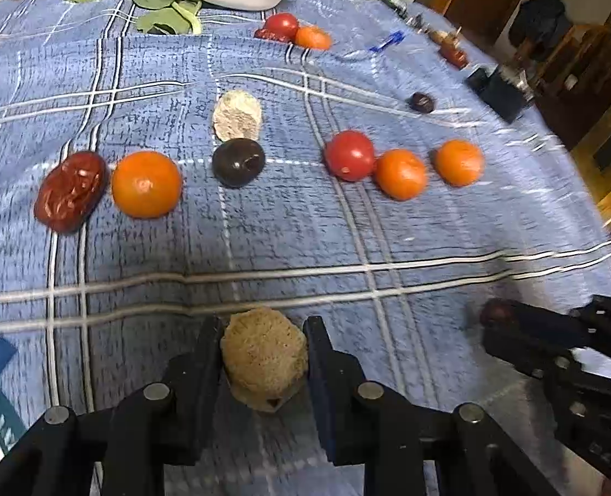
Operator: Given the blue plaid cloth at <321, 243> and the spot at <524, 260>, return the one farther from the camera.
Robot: The spot at <524, 260>.
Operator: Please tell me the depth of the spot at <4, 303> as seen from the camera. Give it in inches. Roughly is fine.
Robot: Around 4 in.
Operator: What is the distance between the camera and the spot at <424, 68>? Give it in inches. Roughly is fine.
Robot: Around 13 in.
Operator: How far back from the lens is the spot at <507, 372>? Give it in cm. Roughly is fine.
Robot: Around 17 cm.
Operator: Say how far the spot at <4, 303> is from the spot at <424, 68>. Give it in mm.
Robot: Around 435 mm.
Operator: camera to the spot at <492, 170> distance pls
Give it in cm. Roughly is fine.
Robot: Around 27 cm.
